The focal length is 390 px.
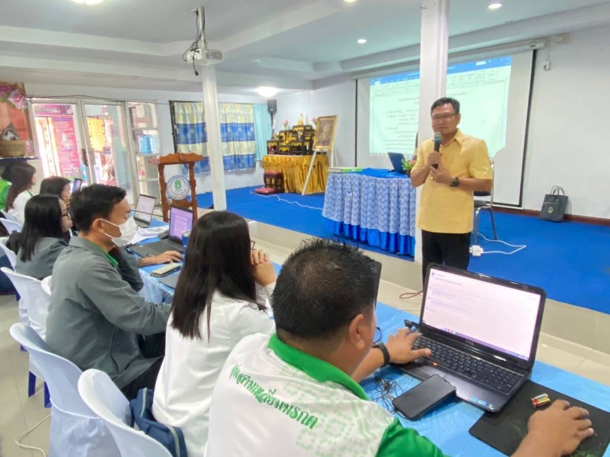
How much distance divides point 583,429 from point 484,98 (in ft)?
18.0

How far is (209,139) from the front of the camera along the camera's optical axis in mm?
5594

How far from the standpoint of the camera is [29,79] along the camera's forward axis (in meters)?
5.61

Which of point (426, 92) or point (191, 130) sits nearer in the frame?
point (426, 92)

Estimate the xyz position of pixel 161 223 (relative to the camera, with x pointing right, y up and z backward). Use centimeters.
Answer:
(-123, 4, -334)

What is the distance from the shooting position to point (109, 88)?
6.61m

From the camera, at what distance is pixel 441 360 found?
112cm

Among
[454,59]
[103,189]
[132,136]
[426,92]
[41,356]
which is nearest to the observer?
[41,356]

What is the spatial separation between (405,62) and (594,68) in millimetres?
2588

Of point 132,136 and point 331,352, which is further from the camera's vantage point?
point 132,136

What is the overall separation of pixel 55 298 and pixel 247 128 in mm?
7889

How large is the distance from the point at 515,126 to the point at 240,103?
5.65 meters

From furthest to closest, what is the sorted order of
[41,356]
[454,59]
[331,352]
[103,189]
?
[454,59] > [103,189] > [41,356] > [331,352]

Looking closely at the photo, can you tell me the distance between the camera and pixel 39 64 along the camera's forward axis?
4.78 meters

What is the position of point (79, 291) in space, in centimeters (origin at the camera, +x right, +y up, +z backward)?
(-80, -22, -139)

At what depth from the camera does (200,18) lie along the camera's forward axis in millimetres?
3945

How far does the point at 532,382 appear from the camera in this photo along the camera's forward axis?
1034mm

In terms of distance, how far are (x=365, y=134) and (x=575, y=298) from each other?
5212 millimetres

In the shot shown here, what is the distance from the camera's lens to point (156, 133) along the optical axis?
24.6ft

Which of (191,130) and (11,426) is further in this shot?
(191,130)

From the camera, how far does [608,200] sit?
4641mm

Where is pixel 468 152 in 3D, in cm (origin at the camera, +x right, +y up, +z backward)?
(91, 42, -216)

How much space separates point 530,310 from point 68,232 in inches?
113
